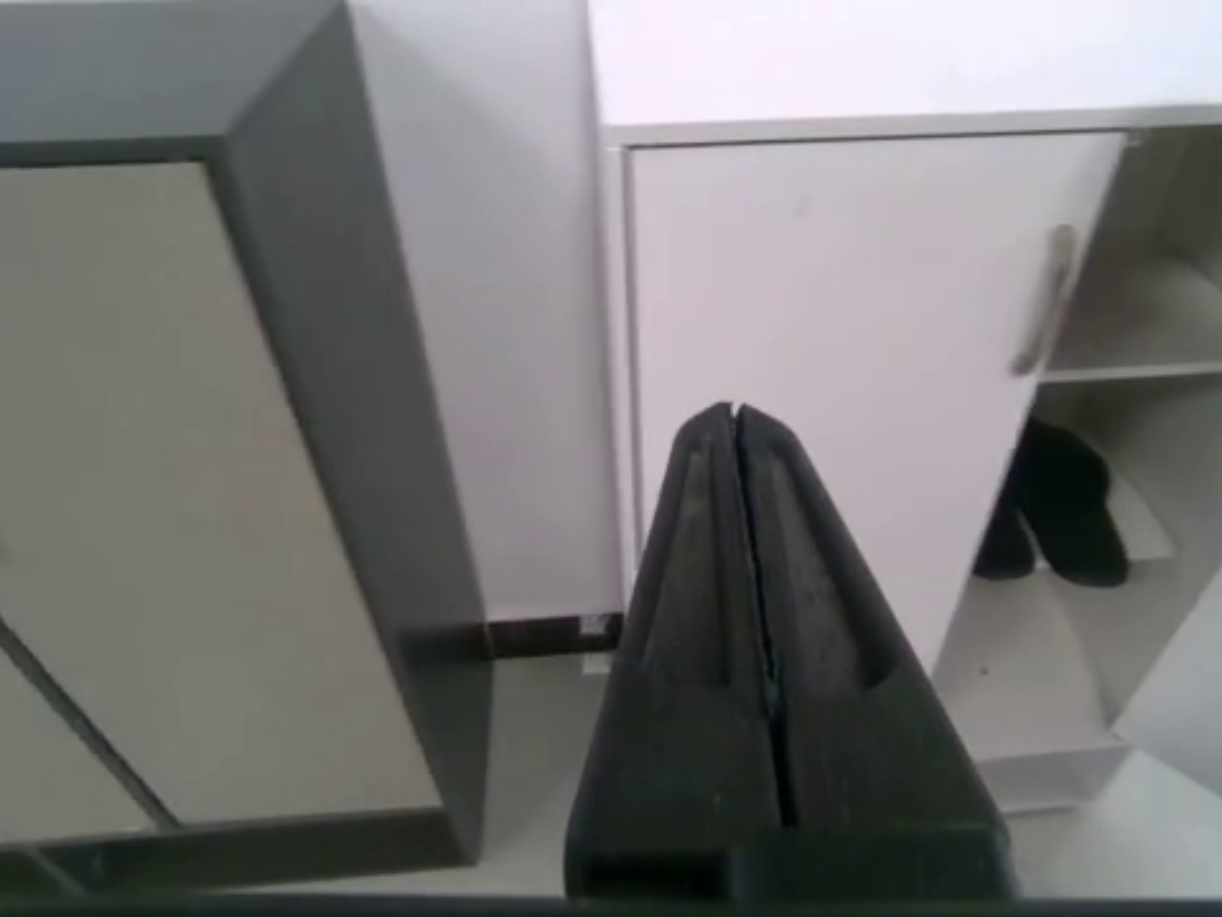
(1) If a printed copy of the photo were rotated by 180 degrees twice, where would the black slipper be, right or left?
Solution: right
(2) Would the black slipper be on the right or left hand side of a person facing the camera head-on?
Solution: left
